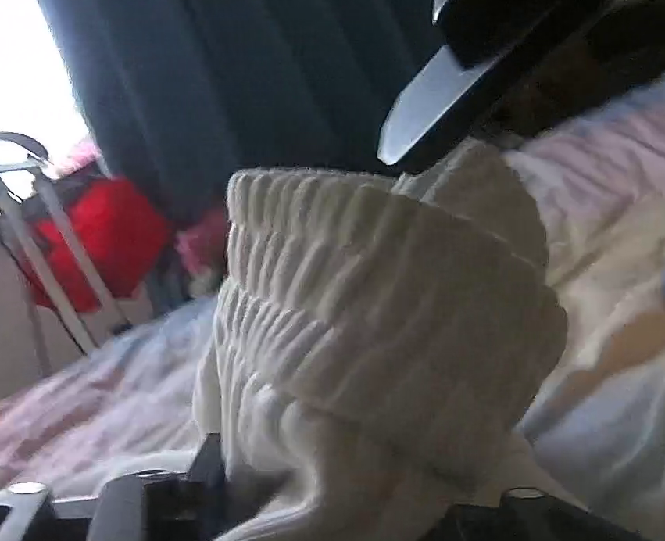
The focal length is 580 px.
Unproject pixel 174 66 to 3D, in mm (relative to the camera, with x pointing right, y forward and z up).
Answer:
(-399, 1406, 538)

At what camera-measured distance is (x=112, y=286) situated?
1312 millimetres

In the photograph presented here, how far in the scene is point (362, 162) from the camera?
1528 mm

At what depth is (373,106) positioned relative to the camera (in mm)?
1523

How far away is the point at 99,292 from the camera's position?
1.270 meters

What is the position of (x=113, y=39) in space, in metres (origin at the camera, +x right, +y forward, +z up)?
(-0.558, 1.363, 0.618)

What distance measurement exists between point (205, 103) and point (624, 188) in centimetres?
123.2

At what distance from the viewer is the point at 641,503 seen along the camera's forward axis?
0.531ft

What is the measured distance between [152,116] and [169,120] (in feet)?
0.150

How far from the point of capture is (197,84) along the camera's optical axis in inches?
56.05

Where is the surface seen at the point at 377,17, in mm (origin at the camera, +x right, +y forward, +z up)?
(135, 1501, 701)

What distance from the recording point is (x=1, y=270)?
154.6 cm

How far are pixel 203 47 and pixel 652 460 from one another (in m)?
1.474

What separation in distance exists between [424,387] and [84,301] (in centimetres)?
131.2

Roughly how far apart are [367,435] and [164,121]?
1460mm

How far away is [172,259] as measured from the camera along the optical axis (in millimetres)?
1412

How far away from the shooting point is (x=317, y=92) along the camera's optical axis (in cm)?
149.9
